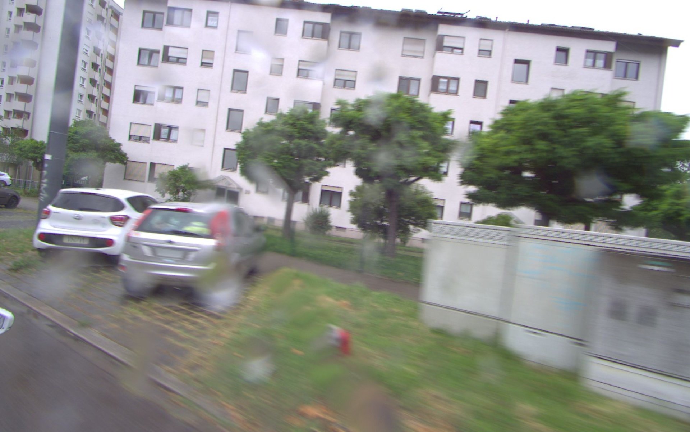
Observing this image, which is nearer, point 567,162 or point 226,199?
point 567,162

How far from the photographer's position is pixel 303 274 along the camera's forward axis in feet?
25.5

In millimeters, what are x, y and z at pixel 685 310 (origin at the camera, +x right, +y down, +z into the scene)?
(3207, 768, 3354)

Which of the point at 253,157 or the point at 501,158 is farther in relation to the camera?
the point at 253,157

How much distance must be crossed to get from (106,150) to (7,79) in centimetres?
5277

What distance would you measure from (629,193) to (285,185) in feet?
36.0

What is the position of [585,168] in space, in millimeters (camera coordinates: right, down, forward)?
(5168, -1184, 7675)

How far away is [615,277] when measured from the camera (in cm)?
366

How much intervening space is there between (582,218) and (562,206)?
575 mm

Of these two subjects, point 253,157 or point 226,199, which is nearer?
point 253,157

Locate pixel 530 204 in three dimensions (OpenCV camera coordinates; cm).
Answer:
(450, -50, 866)

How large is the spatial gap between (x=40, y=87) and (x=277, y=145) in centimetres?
6708

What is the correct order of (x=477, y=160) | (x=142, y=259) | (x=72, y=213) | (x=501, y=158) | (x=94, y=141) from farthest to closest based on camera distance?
(x=94, y=141)
(x=477, y=160)
(x=501, y=158)
(x=72, y=213)
(x=142, y=259)

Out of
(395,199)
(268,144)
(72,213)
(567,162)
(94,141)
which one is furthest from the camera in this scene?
(94,141)

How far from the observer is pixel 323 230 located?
23.6 meters

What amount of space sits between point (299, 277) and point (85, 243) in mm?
4132

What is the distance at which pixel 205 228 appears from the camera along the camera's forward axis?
5336mm

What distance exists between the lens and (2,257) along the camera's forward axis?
6715mm

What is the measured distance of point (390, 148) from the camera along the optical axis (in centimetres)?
952

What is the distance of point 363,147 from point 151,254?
6029mm

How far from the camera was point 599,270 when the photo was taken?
3881 millimetres

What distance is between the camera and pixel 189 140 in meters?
25.7

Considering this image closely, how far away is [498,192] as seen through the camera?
10275 millimetres
